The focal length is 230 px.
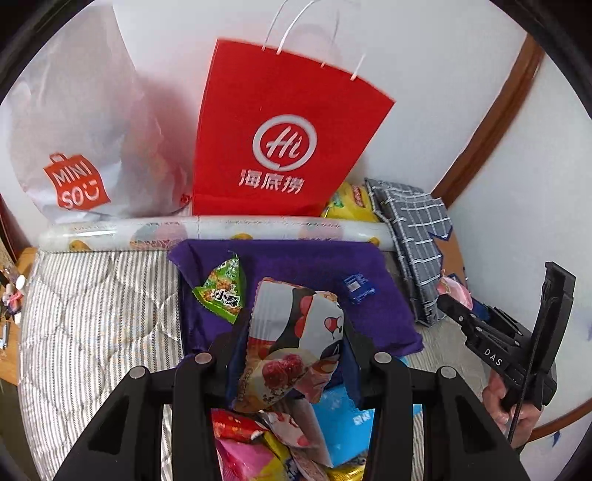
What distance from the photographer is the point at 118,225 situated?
233mm

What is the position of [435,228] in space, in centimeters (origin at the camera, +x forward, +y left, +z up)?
(49.6, -36.7, 7.5)

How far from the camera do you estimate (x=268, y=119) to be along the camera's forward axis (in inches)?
9.25

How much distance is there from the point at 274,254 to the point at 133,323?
8.74 inches

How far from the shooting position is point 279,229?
0.328m

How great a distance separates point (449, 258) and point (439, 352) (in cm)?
24.2

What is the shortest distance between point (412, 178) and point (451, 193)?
6.61 inches

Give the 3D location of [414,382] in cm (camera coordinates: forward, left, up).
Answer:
(6.3, -4.3, -4.4)

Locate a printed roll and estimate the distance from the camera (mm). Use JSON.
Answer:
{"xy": [221, 228], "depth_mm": 293}

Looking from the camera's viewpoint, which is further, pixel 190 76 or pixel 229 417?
pixel 190 76

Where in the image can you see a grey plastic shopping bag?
[77,140]

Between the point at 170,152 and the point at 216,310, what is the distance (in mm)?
235

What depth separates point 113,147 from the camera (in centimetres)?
16.3

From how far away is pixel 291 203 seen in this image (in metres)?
0.361

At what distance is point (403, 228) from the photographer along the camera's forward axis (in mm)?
391

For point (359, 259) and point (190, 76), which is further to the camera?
point (359, 259)

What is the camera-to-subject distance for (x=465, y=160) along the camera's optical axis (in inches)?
19.11

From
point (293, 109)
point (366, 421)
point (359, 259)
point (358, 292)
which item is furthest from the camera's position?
point (359, 259)

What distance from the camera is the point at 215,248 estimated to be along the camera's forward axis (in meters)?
0.291

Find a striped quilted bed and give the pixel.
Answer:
(96, 318)
